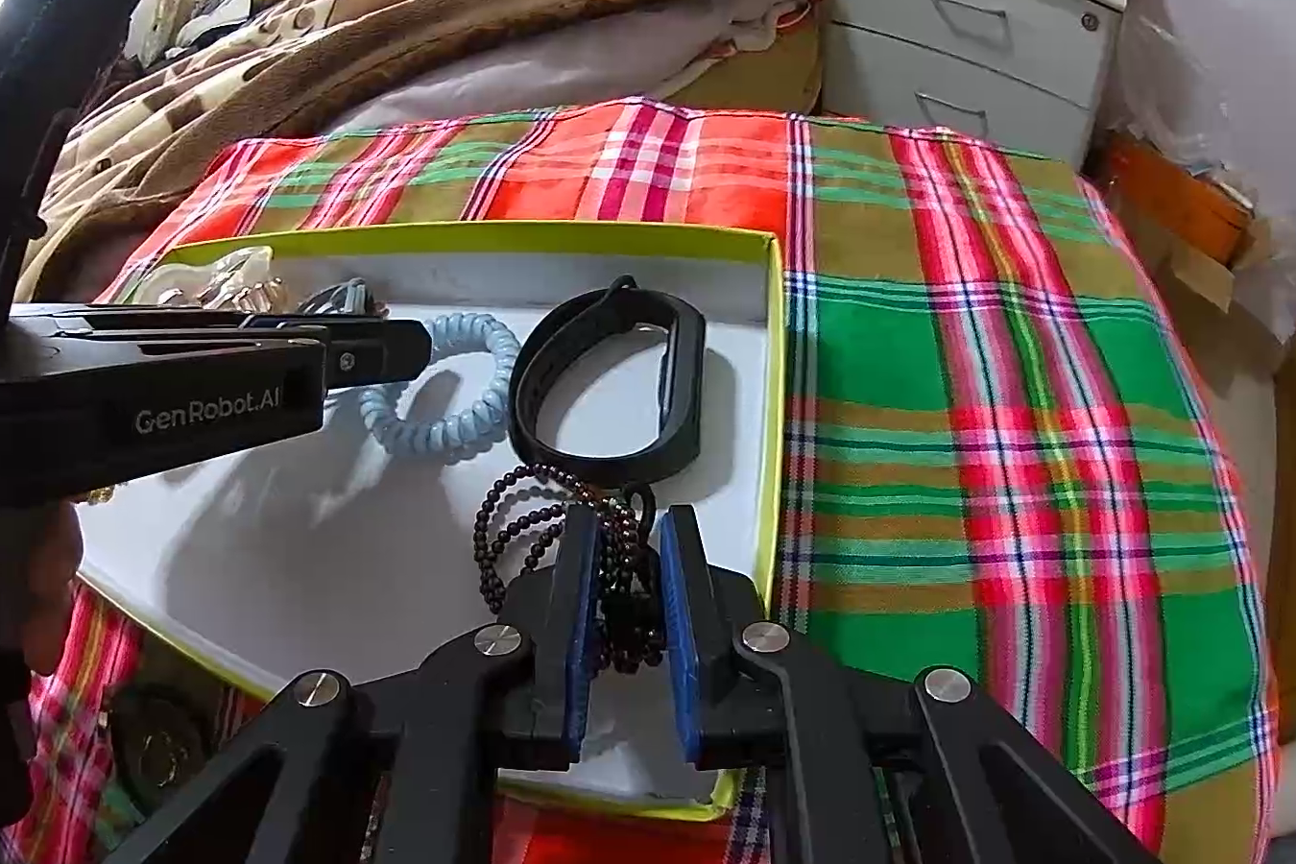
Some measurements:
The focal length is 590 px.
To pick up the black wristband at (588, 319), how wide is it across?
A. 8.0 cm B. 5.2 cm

B. 5.2 cm

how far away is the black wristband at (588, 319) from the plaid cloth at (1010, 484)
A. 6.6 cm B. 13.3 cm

B. 13.3 cm

